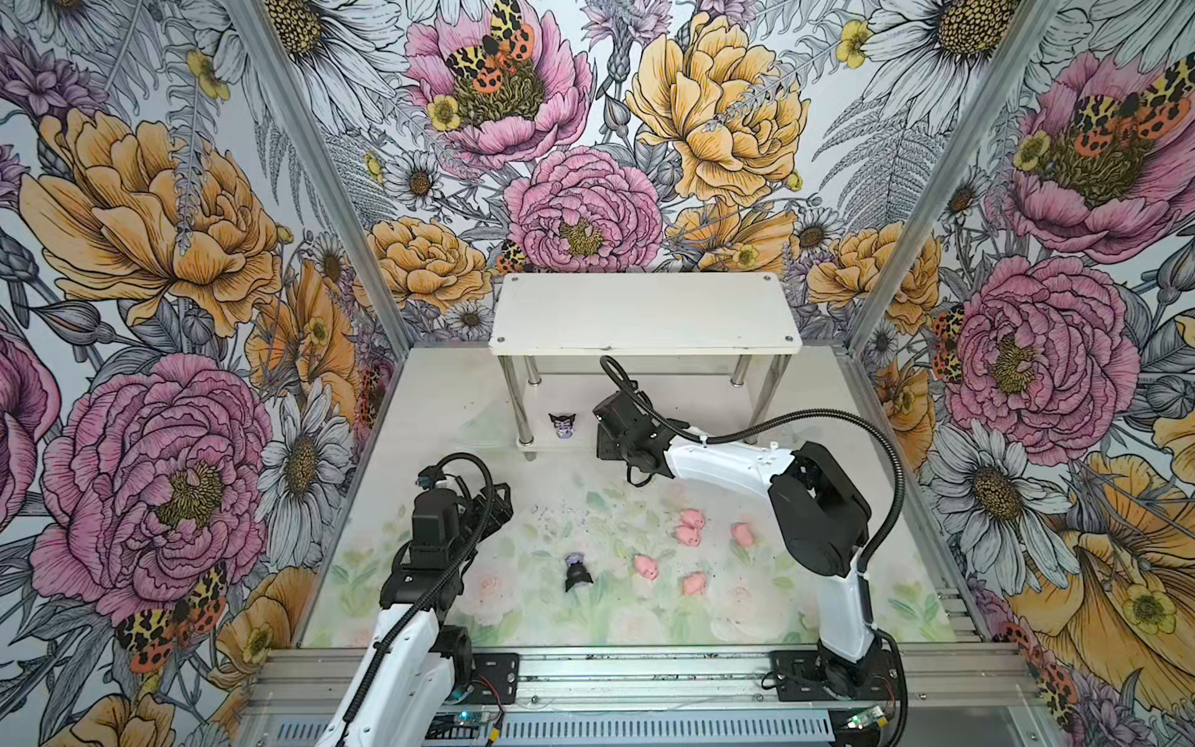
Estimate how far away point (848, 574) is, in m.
0.540
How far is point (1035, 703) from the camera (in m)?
0.753
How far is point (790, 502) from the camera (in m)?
0.508
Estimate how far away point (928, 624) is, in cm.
81.7
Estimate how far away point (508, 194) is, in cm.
95.7
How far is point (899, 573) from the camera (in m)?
0.860
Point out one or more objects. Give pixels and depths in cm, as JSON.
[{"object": "purple black-eared figure toy", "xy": [563, 426], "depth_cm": 93.0}, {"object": "black purple figure toy", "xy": [576, 573], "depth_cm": 83.8}, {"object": "white two-tier shelf", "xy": [533, 317], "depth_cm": 79.6}]
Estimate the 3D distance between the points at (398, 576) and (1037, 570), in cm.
96.7
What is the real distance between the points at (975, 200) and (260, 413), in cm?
129.6
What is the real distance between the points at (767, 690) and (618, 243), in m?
0.882
